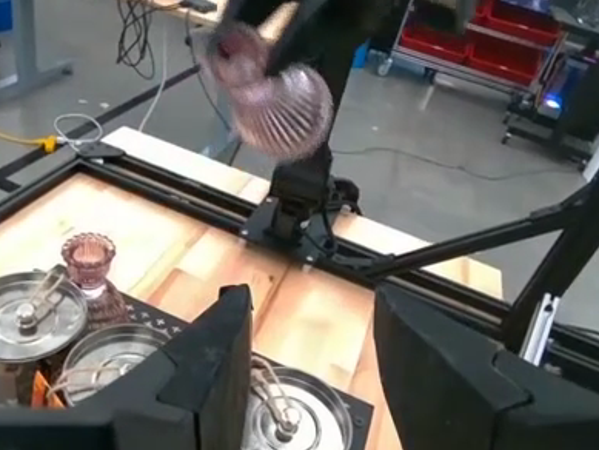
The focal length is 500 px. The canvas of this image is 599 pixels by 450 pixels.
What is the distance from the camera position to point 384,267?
760 millimetres

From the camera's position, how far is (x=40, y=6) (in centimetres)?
417.9

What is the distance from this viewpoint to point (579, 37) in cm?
446.3

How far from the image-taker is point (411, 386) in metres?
0.085

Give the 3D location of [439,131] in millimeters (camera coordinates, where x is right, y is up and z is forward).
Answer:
(1123, 752, 4103)

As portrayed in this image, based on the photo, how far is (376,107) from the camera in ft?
13.767

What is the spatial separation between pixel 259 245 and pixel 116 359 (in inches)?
19.23

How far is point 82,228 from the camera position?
0.721 metres

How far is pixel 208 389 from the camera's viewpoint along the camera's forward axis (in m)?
0.062

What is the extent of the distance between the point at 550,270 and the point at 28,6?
3.194 meters

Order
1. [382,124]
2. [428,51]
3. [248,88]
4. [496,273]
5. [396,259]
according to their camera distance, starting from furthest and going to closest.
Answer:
1. [428,51]
2. [382,124]
3. [496,273]
4. [396,259]
5. [248,88]

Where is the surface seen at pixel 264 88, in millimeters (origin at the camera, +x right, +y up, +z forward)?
(-20, 74, 269)

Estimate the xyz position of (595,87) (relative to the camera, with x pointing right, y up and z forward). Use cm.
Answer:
(242.7, 113.5, 423.2)

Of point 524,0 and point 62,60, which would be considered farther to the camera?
point 524,0

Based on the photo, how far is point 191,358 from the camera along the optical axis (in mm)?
71

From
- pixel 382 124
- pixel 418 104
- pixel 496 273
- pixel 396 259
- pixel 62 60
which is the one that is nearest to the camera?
pixel 396 259

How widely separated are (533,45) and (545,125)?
823 millimetres

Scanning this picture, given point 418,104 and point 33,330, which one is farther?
point 418,104

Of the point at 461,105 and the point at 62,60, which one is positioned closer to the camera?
the point at 62,60

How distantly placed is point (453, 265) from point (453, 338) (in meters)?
0.821

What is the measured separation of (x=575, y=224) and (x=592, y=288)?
7.677 feet

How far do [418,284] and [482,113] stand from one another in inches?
171.64

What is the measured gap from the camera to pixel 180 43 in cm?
406.8
